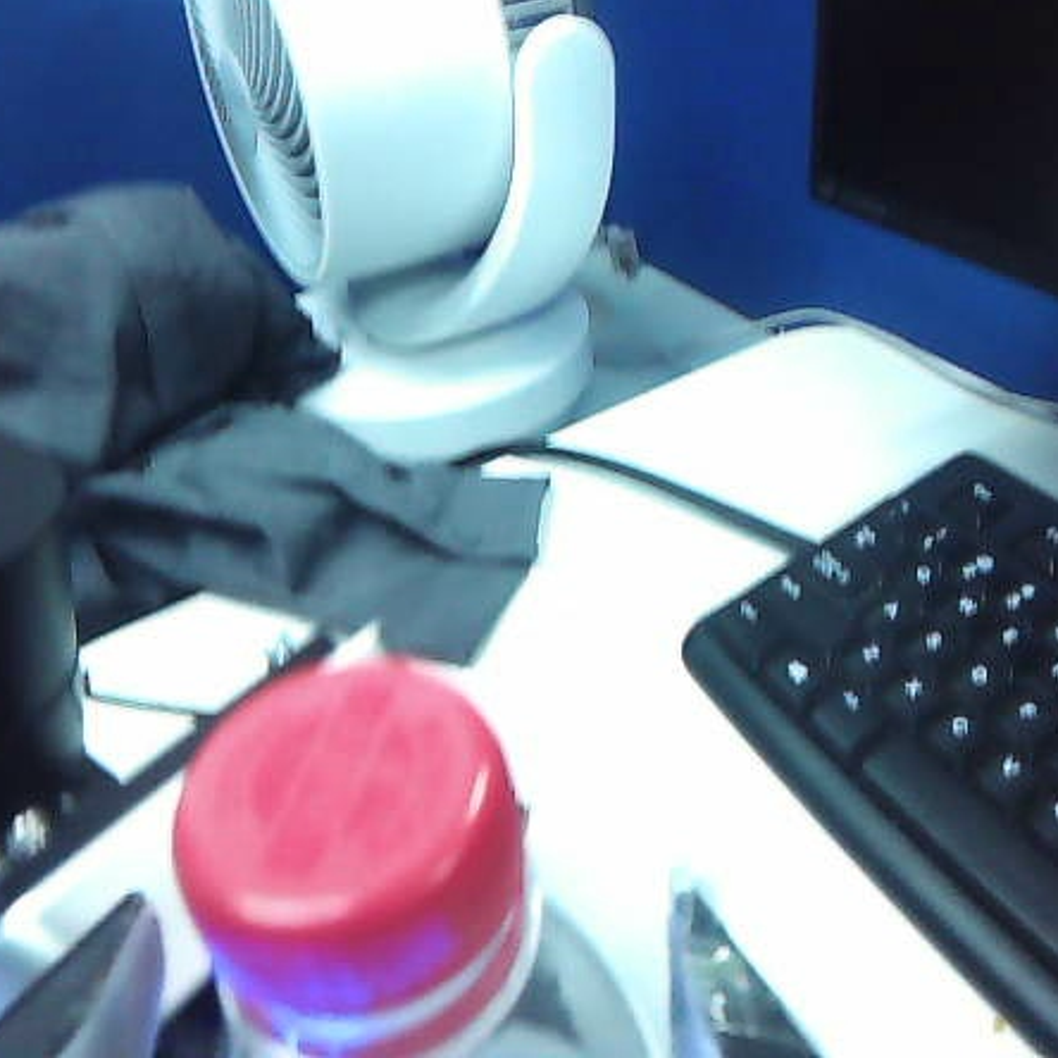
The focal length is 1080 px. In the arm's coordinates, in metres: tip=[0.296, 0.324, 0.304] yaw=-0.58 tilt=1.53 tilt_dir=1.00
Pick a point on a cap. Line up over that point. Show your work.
Cap: at (353, 842)
Where the gripper would land: (413, 904)
Gap right in the image ≈ -0.002 m
Gap up in the image ≈ -0.004 m
Image right, in the arm's axes = (cos(yaw), sin(yaw)) = (cos(-0.58), sin(-0.58)) = (0.836, -0.548)
Image up, in the arm's axes = (-sin(yaw), cos(yaw)) = (0.548, 0.836)
Move = gap right * image right + gap up * image up = -0.002 * (0.836, -0.548) + (-0.004) * (0.548, 0.836) = (-0.004, -0.002) m
New position = tip + move = (0.296, 0.324) + (-0.004, -0.002) = (0.292, 0.322) m
Distance to move = sqrt((-0.004)^2 + (-0.002)^2) = 0.004 m
Lined up before moving (within 0.02 m)? 0.004 < 0.02, so yes
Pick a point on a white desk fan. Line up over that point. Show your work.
White desk fan: at (403, 179)
Where the gripper would land: (413, 904)
Gap right in the image ≈ -0.057 m
Gap up in the image ≈ 0.425 m
Image right, in the arm's axes = (cos(yaw), sin(yaw)) = (cos(-0.58), sin(-0.58)) = (0.836, -0.548)
Image up, in the arm's axes = (-sin(yaw), cos(yaw)) = (0.548, 0.836)
Move = gap right * image right + gap up * image up = -0.057 * (0.836, -0.548) + 0.425 * (0.548, 0.836) = (0.185, 0.387) m
New position = tip + move = (0.296, 0.324) + (0.185, 0.387) = (0.481, 0.711) m
Distance to move = sqrt(0.185^2 + 0.387^2) = 0.429 m
Lined up before moving (within 0.02 m)? 0.429 >= 0.02, so no
